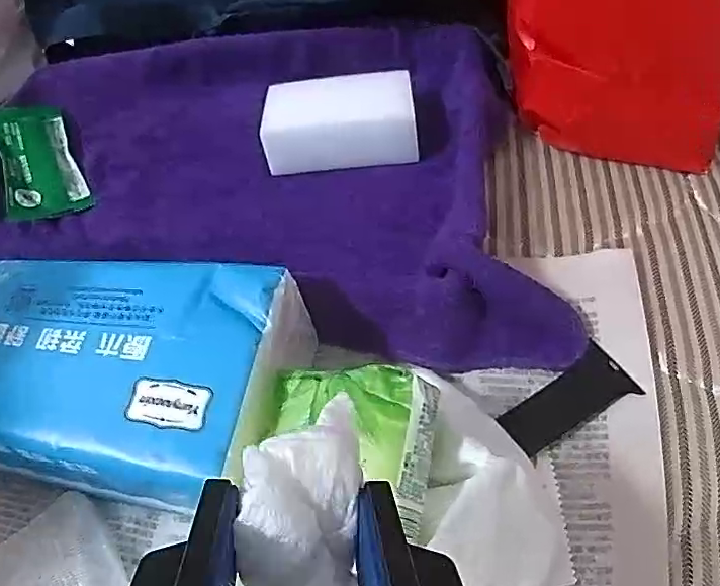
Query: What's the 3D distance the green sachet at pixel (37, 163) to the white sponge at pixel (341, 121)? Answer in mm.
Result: roughly 203mm
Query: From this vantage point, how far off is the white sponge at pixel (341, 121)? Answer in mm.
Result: roughly 310mm
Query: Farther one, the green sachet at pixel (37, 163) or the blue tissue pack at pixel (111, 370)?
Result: the green sachet
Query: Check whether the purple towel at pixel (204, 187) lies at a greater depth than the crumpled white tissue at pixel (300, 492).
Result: yes
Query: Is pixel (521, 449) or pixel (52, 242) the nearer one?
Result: pixel (521, 449)
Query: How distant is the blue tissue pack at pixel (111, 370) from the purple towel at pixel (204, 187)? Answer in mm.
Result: roughly 164mm
